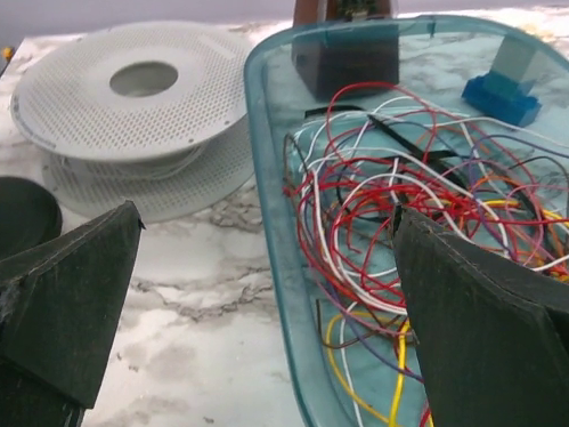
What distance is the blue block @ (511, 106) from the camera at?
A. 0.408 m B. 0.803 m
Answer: A
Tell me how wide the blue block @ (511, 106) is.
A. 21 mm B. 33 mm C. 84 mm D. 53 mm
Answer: B
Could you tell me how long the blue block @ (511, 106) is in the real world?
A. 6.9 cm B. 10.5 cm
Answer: A
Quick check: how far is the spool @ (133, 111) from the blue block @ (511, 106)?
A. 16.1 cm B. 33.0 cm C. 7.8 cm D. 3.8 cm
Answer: B
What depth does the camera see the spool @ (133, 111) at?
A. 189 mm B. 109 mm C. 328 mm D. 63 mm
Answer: C
